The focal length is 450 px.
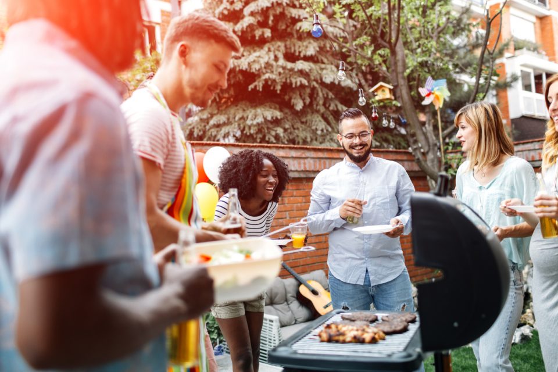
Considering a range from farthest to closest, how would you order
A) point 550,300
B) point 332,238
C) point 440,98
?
point 440,98 → point 332,238 → point 550,300

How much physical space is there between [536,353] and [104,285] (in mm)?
5072

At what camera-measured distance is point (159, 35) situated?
9.48m

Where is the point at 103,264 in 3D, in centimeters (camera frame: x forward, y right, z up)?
(67, -26, -12)

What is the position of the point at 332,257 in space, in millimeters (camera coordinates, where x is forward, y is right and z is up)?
(3326, 400, -534)

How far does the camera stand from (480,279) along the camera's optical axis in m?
1.48

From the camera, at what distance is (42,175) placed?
0.63 meters

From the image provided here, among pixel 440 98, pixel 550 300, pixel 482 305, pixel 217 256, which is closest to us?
pixel 217 256

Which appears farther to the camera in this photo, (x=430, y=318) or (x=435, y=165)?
(x=435, y=165)

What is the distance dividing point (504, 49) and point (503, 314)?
10.4m

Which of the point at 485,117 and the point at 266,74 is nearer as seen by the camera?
the point at 485,117

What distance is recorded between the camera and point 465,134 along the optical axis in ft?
9.83

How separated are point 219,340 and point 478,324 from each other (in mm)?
3706

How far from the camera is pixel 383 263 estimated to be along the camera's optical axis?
3.15 metres

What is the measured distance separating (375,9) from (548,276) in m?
7.45

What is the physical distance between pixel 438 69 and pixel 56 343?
9.96 metres

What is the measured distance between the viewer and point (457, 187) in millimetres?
3143

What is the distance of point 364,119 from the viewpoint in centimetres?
333

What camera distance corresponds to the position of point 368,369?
1496 mm

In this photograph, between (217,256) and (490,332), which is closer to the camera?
(217,256)

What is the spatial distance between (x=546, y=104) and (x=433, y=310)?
6.78ft

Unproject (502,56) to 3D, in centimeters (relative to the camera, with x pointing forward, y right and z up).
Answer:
(1153, 576, 333)

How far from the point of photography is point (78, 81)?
71cm
